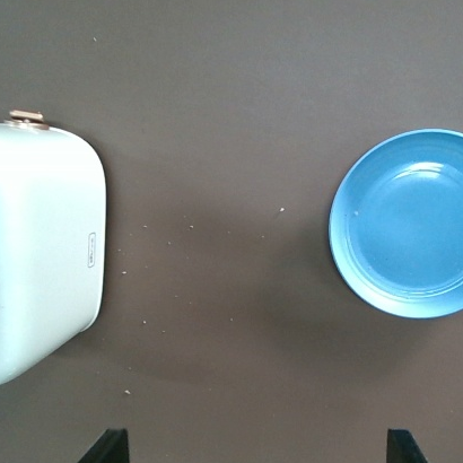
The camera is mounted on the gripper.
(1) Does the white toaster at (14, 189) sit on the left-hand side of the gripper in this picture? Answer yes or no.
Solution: Yes.
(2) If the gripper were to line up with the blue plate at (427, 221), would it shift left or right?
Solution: To center on the blue plate at (427, 221), the arm must translate right.
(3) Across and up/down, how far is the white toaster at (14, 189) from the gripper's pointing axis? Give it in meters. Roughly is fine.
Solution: The alignment correction needed for the white toaster at (14, 189) in the tool frame is 0.20 m to the left and 0.11 m up.
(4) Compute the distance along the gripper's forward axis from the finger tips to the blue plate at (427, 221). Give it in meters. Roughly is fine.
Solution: The forward offset of the blue plate at (427, 221) from the gripper's fingertips along the gripper's pointing direction is 0.31 m.
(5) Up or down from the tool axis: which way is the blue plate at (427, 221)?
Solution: In the gripper's own frame, pointing straight at the blue plate at (427, 221) requires the gripper to move up.
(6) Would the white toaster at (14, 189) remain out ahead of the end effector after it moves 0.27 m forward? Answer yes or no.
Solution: No.
